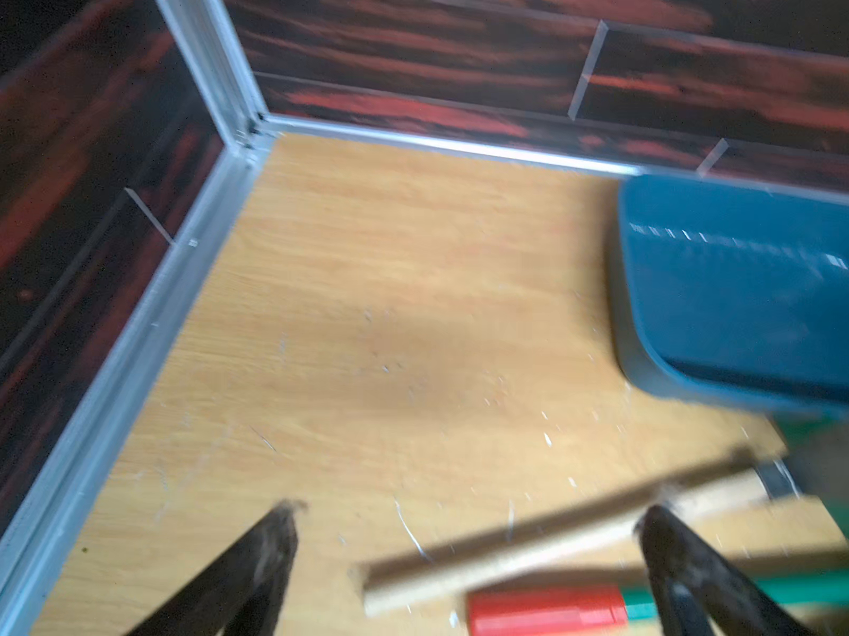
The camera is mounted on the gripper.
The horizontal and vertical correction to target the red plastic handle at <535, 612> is 2 inches to the right and 8 inches down.
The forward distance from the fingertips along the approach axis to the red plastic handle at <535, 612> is 3 inches.
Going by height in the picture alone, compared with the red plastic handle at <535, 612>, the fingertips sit higher.
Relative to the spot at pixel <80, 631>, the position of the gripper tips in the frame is higher.
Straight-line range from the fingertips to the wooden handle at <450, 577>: 9 inches.
